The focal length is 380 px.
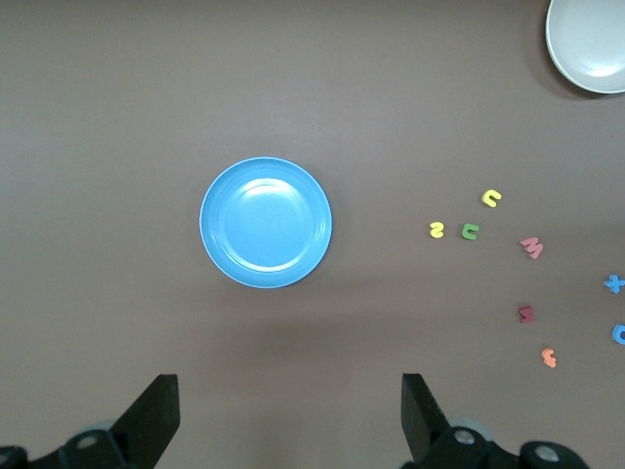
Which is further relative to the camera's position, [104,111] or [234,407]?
[234,407]

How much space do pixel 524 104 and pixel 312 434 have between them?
63.1 centimetres

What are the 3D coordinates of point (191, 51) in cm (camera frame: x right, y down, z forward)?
(-18.4, -27.8, 55.8)

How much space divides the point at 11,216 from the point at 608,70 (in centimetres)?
94.0

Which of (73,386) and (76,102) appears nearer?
(76,102)

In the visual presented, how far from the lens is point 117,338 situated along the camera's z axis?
24.04 inches

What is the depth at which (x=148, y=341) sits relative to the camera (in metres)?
0.61

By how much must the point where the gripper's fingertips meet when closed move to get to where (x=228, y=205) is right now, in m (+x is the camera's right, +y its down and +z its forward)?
(-0.123, -0.113, 0.413)

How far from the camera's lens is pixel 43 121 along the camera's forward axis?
56.8 centimetres

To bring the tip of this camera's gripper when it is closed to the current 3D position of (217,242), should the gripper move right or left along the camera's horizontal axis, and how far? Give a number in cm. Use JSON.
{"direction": "left", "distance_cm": 14.0}

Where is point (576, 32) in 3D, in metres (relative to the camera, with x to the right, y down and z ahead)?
(0.386, -0.305, 0.555)

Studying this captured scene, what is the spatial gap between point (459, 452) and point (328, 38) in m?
0.58

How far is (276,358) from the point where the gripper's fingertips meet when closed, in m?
0.48

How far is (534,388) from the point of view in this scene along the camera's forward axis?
0.63 m

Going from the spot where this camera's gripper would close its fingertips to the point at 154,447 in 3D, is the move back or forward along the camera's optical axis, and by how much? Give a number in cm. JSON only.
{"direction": "back", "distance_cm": 3.5}

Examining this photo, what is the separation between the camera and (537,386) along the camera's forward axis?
0.63 m

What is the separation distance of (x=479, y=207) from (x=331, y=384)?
372 mm

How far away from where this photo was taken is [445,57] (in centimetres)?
56.4

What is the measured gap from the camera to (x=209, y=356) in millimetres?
616

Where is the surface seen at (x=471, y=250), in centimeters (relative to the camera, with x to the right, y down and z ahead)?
(24.8, 1.9, 60.1)

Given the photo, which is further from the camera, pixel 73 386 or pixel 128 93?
pixel 73 386

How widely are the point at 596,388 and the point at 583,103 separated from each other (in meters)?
0.47

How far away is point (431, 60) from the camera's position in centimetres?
56.5

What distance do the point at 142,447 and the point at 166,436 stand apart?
0.72 inches

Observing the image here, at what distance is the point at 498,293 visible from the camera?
2.002 feet
